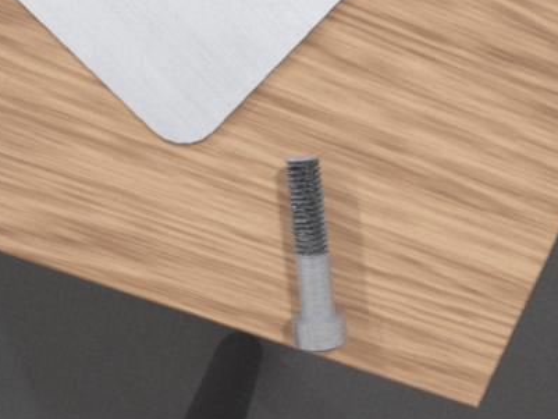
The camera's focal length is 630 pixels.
**Work out how far the bolt located at x=312, y=261 is from the surface at x=359, y=308. Use mm.**
About 41 mm apart.

**Give me the range from the camera to the surface at x=164, y=173. Use mm.**
Roughly 289 mm from the viewpoint.

**So is the surface at x=194, y=20 further from the camera than 100 mm, would you say? (yes/no)**
Yes.

**What's the depth to the bolt located at x=312, y=261 (mm)?**
Roughly 269 mm from the viewpoint.

